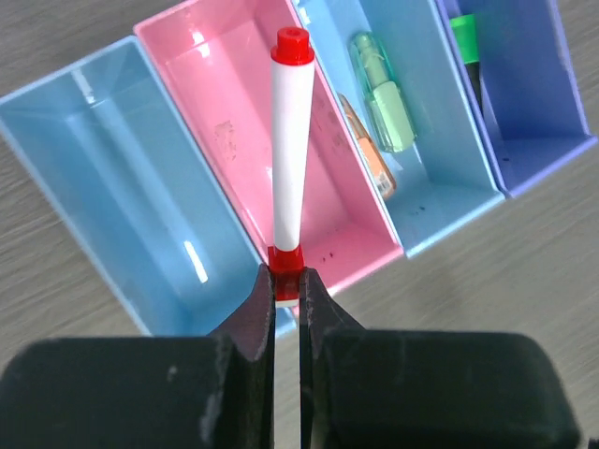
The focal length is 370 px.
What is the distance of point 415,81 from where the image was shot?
0.802 ft

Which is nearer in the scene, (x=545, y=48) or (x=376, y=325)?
(x=545, y=48)

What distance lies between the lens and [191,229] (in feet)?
0.845

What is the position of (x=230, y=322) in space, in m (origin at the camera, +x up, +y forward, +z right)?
(-0.023, 0.089, -0.017)

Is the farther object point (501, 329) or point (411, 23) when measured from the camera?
point (501, 329)

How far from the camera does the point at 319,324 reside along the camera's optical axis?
8.7 centimetres

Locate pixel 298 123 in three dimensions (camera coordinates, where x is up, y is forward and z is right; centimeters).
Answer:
(2.4, 8.5, -0.1)

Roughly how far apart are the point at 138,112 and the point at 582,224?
1.289 ft

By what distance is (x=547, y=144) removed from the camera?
25.5cm

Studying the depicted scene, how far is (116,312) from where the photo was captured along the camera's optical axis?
0.259 m

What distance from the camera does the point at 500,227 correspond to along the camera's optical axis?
32.2 centimetres

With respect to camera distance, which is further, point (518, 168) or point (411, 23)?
point (518, 168)

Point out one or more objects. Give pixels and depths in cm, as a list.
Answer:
- pink bin [230,140]: 25.1 cm
- green-capped highlighter [464,42]: 25.9 cm
- red cap [293,49]: 7.3 cm

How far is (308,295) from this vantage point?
0.109 meters

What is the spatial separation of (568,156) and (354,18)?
0.168 meters

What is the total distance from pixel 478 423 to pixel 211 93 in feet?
0.812

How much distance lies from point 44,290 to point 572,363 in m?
0.482

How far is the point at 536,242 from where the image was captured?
0.335 metres
